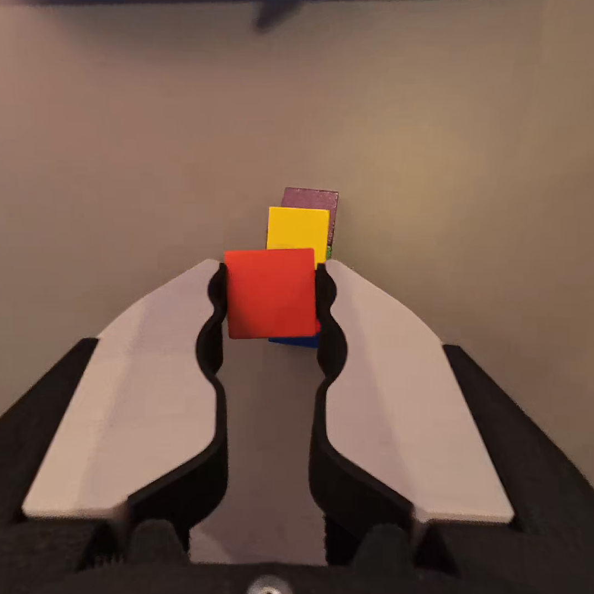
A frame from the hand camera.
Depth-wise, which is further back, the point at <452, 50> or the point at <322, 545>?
the point at <322, 545>
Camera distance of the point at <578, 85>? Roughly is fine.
approximately 21 centimetres
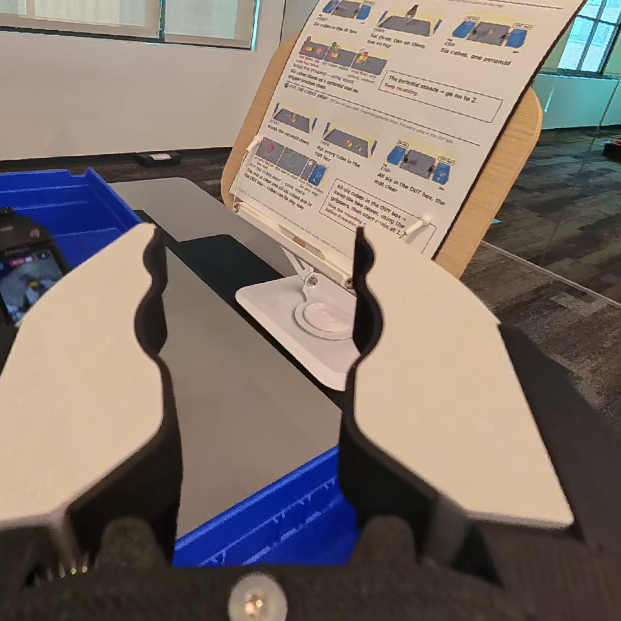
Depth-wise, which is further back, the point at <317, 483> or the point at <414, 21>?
the point at <414, 21>
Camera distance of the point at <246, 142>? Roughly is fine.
approximately 61 centimetres
